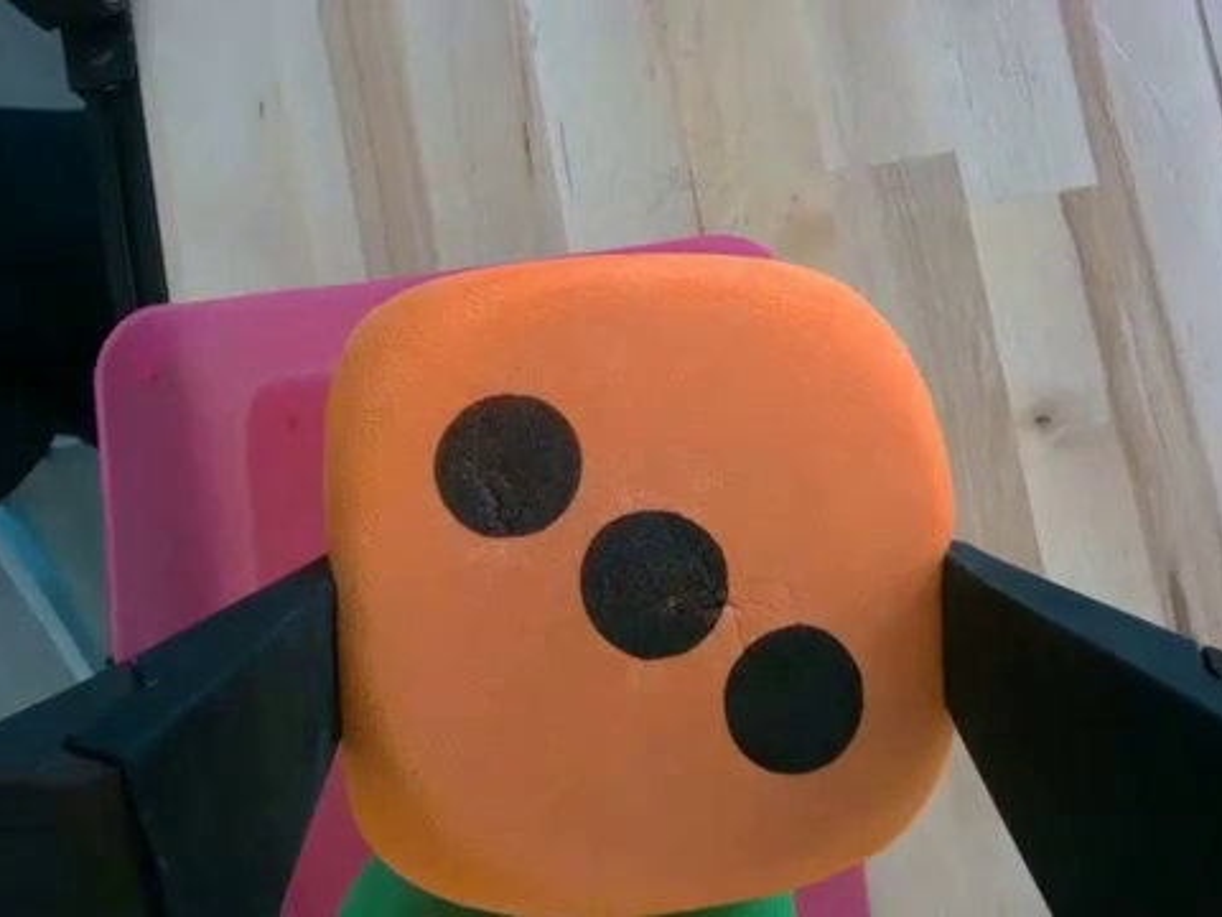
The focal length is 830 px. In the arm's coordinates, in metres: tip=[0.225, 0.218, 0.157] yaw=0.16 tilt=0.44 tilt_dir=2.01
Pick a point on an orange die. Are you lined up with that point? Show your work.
Orange die: pixel (637, 638)
Going straight down, the gripper lands at: (662, 592)
Error right in the image: about -0.002 m
Error up in the image: about -0.003 m
Image right, in the arm's axes = (cos(yaw), sin(yaw)) = (cos(0.16), sin(0.16)) = (0.987, 0.159)
Image up, in the arm's axes = (-sin(yaw), cos(yaw)) = (-0.159, 0.987)
Move = error right * image right + error up * image up = -0.002 * (0.987, 0.159) + (-0.003) * (-0.159, 0.987) = (-0.001, -0.003) m
New position = tip + move = (0.225, 0.218) + (-0.001, -0.003) = (0.224, 0.215) m
Distance to move = sqrt((-0.001)^2 + (-0.003)^2) = 0.003 m
Lined up (within 0.02 m)? 0.003 < 0.02, so yes
